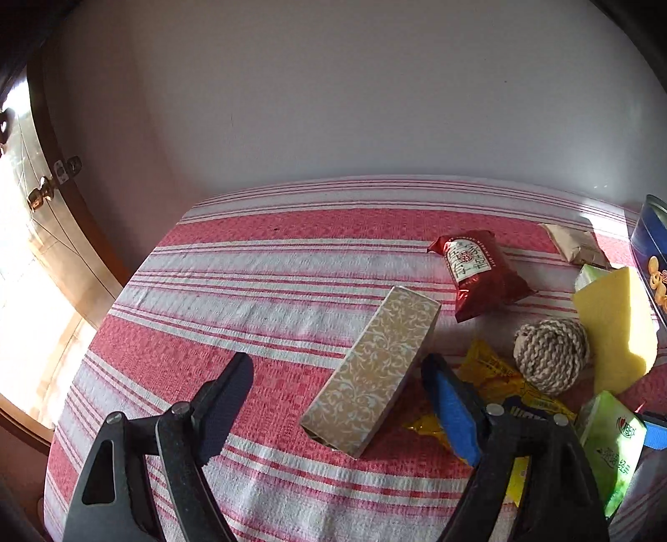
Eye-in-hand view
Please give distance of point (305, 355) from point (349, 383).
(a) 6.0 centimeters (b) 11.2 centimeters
a
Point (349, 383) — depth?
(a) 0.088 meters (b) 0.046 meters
a
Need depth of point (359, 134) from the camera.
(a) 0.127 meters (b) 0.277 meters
b
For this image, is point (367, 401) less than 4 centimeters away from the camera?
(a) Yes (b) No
b
